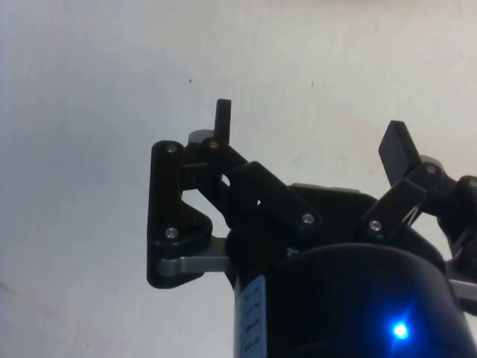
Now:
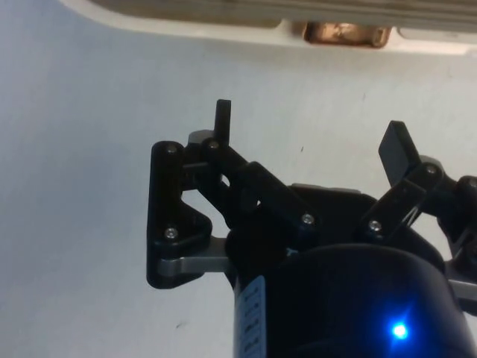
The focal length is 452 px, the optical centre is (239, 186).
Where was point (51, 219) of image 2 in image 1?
[68, 151]
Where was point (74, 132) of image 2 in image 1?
[89, 64]
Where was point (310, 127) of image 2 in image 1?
[321, 62]
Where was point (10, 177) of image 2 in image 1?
[28, 108]
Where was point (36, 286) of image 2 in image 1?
[54, 216]
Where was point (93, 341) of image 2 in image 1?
[109, 271]
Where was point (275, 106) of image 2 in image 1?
[287, 39]
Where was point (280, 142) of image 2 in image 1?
[291, 77]
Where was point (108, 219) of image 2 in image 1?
[123, 152]
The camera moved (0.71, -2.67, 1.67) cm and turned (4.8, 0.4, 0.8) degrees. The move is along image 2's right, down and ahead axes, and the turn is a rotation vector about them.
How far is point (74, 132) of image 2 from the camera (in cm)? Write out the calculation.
In image 1: (89, 64)
Lens distortion: small
Corrected for the turn = (89, 64) rotated by (-4.8, -0.4, -0.8) degrees = (87, 106)
Parallax in y = 106 − 132 = -26 px
Pixels from centre = 106 − 186 = -80 px
Depth = (focal length × move down − pixels from centre × move ahead) ÷ parallax = (452 × (-2.67) − (-80) × 1.67) ÷ (-26) = (-1206.84 − (-133.6)) ÷ (-26) = -1073.24 ÷ (-26) = 41.3 cm
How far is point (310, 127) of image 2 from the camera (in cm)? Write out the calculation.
In image 1: (321, 62)
Lens distortion: small
Corrected for the turn = (321, 62) rotated by (-4.8, -0.4, -0.8) degrees = (315, 101)
Parallax in y = 101 − 127 = -26 px
Pixels from centre = 101 − 186 = -85 px
Depth = (focal length × move down − pixels from centre × move ahead) ÷ parallax = (452 × (-2.67) − (-85) × 1.67) ÷ (-26) = (-1206.84 − (-141.95)) ÷ (-26) = -1064.89 ÷ (-26) = 41.0 cm
